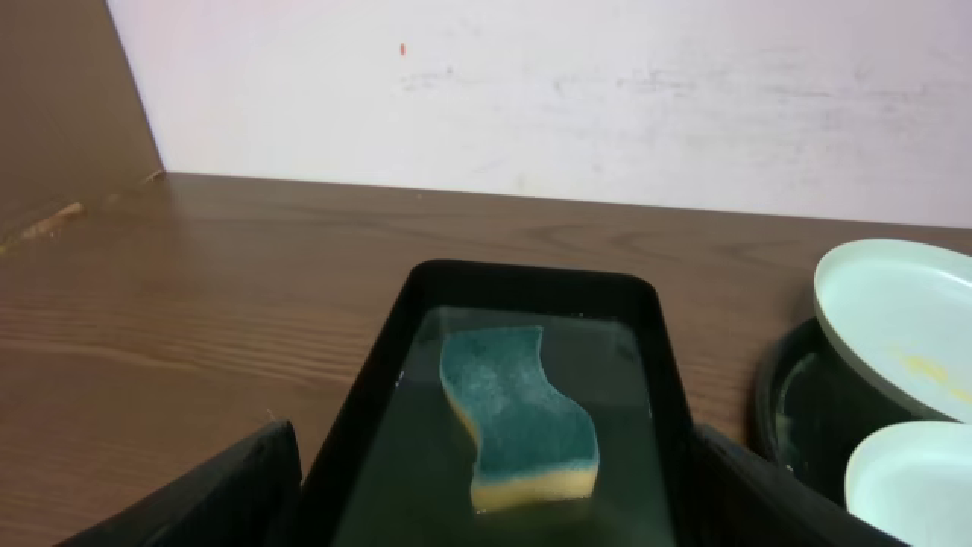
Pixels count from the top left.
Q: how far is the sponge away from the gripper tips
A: I estimate 0.178 meters.
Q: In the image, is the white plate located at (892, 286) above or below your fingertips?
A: In the image, the white plate located at (892, 286) is above the fingertips.
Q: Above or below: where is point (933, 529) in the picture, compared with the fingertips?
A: In the picture, point (933, 529) is below the fingertips.
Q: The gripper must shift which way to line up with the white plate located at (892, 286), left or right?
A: Pretty sure it's right.
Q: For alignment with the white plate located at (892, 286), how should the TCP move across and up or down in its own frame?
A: Shift 0.324 meters to the right and 0.109 meters down.
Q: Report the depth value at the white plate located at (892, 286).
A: 0.393 meters, roughly.
